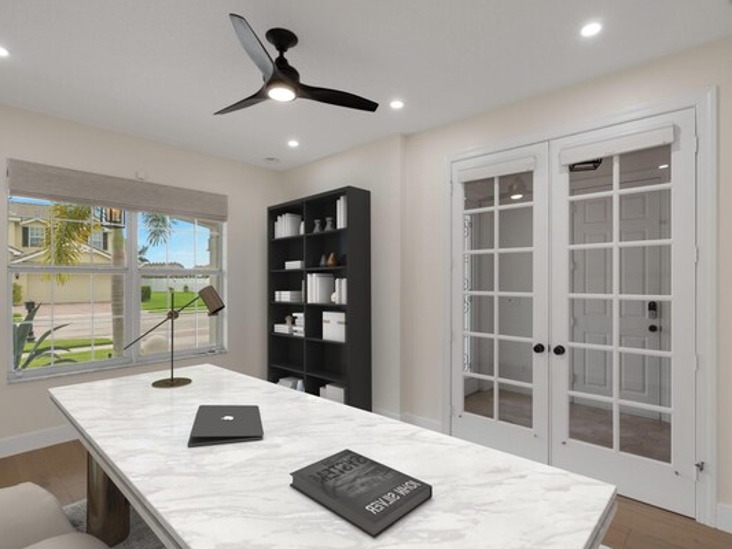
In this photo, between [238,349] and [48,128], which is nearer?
[48,128]

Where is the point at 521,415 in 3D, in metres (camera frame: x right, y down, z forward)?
(1.15, 1.05, 3.02)

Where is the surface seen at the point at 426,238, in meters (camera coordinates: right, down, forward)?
(0.53, -0.32, 3.57)

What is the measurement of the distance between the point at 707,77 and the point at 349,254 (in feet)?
8.85

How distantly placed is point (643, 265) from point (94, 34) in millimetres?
3457

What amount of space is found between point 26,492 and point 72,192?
271 centimetres

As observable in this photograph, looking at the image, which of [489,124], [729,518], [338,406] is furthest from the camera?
[489,124]

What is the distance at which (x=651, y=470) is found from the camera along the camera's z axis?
2424mm

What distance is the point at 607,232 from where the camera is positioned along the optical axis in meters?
2.63

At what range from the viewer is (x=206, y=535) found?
88cm

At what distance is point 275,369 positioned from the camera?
4.66m

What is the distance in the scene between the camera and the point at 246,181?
467 cm

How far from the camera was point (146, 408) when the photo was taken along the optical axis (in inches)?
69.4

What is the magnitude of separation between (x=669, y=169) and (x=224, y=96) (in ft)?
9.75

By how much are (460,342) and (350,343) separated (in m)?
0.98

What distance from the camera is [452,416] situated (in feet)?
11.1

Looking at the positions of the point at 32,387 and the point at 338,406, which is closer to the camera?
the point at 338,406

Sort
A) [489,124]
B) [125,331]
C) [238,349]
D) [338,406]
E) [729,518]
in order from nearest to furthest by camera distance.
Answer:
1. [338,406]
2. [729,518]
3. [489,124]
4. [125,331]
5. [238,349]

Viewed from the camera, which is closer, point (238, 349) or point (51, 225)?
point (51, 225)

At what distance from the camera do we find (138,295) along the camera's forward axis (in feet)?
12.9

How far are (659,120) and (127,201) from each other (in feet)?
13.7

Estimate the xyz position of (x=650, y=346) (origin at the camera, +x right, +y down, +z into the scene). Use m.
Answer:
(1.79, 0.45, 2.53)

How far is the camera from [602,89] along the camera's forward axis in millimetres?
2647
